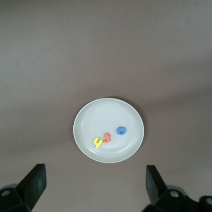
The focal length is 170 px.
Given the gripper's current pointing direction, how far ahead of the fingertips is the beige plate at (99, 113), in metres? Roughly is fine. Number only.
0.32

